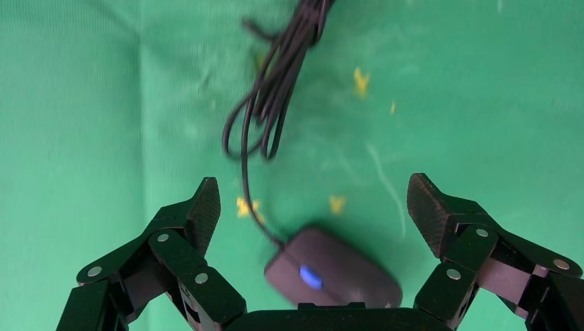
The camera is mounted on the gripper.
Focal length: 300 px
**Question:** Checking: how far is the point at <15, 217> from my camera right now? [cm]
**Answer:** about 15.5 cm

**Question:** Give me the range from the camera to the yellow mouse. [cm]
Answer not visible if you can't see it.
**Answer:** not visible

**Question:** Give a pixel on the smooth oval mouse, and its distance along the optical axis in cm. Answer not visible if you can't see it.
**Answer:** <334, 269>, 19.2 cm

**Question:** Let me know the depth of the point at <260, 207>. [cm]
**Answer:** about 18.3 cm

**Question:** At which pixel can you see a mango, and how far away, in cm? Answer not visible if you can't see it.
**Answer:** not visible

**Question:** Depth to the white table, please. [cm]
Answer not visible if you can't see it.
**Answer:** not visible

